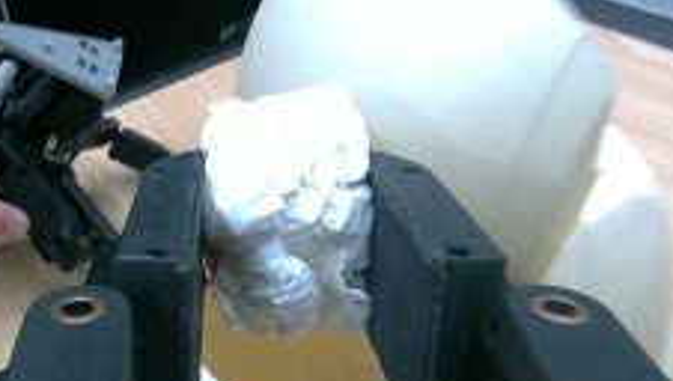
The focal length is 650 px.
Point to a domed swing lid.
(x=424, y=61)
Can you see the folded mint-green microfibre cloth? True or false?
False
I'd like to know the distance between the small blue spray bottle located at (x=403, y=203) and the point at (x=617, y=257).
No small blue spray bottle in this image
